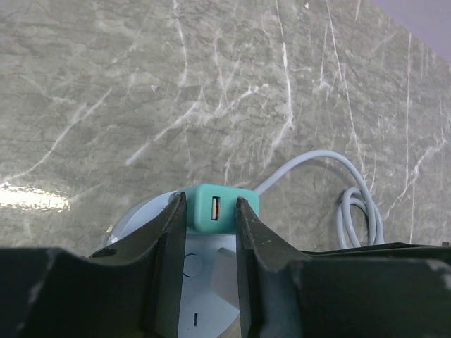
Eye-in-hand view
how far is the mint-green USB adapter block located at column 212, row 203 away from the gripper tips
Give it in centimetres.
1.0 cm.
